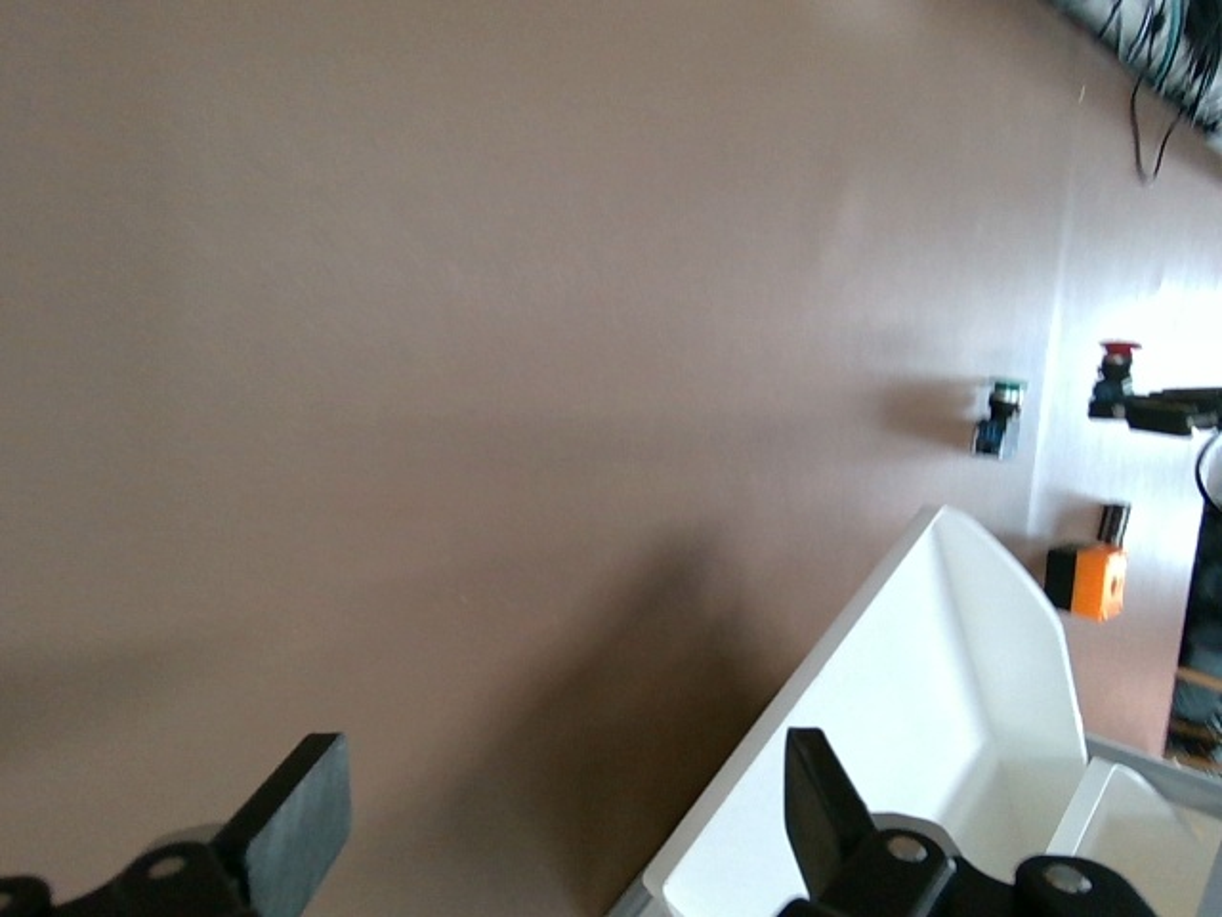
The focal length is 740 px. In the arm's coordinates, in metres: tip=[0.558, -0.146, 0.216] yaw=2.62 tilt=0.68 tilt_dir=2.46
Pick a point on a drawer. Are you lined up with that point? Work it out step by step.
Drawer: at (898, 747)
Going straight down, the gripper lands at: (290, 537)
Error right in the picture ≈ 0.308 m
Error up in the picture ≈ -0.167 m
Picture right, in the arm's axes = (cos(yaw), sin(yaw)) = (cos(2.62), sin(2.62)) = (-0.867, 0.498)
Picture up, in the arm's axes = (-sin(yaw), cos(yaw)) = (-0.498, -0.867)
Move = error right × picture right + error up × picture up = 0.308 × (-0.867, 0.498) + (-0.167) × (-0.498, -0.867) = (-0.184, 0.298) m
New position = tip + move = (0.558, -0.146) + (-0.184, 0.298) = (0.374, 0.152) m
Length of the move = √((-0.184)² + 0.298²) = 0.350 m
Lined up (within 0.02 m)? 0.350 ≥ 0.02, so no
